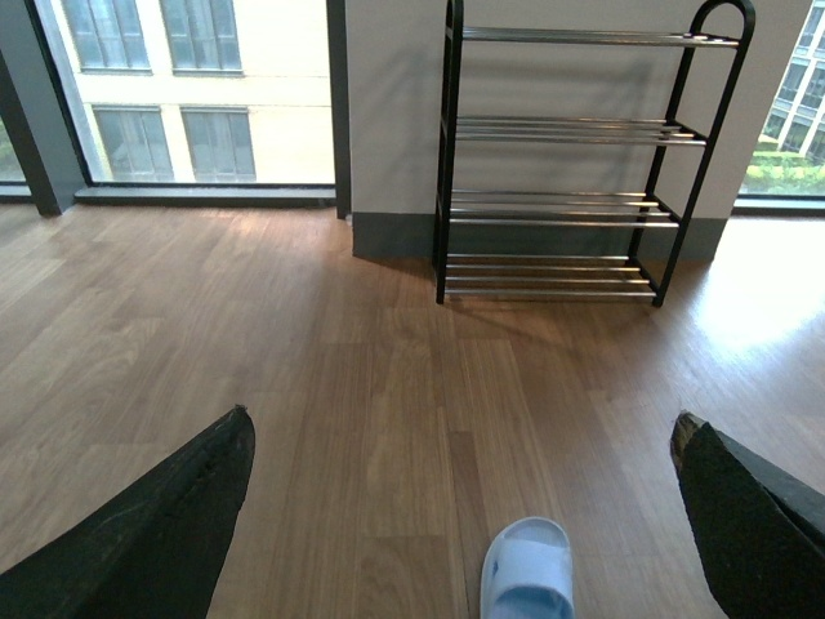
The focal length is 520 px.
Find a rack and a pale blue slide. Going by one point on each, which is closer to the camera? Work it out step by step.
Rack: pixel (513, 276), depth ~ 119.1 cm
Pale blue slide: pixel (529, 561), depth ~ 56.8 cm
Comparison: 56.8 < 119.1
Answer: pale blue slide
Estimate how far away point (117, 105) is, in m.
1.561
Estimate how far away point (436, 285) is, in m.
1.121
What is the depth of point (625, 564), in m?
0.613
